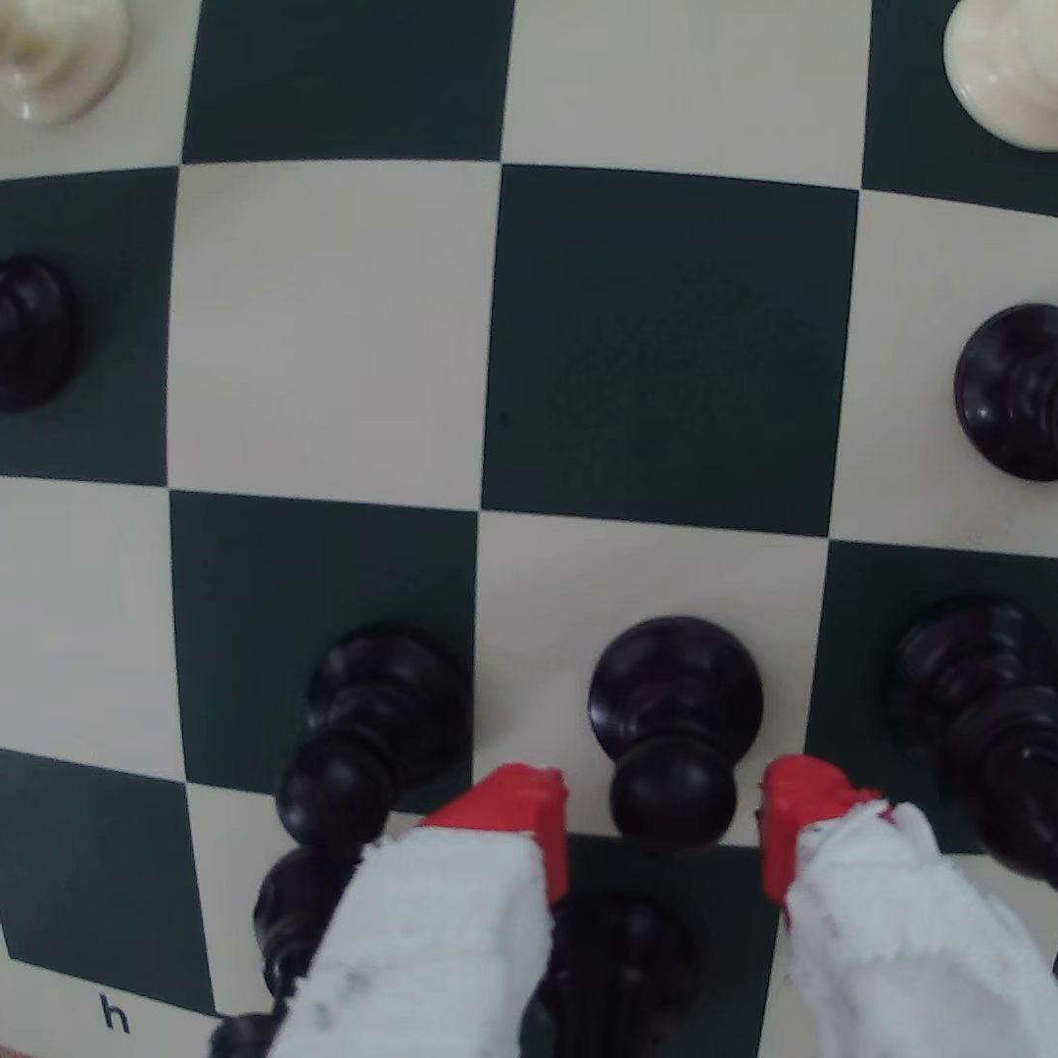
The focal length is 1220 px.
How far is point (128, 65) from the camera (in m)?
0.11
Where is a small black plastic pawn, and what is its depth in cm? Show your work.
Pixel: (676, 692)
Edge pixels: (605, 750), (761, 713)
Apparent span = sqrt((761 - 605)**2 + (750 - 713)**2) = 160 px
True span ~ 1.6 cm
Depth = focal length * true span / apparent span = 1220 * 1.6 / 160 = 12.2 cm
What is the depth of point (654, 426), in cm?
12.2
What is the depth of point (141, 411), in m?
0.12
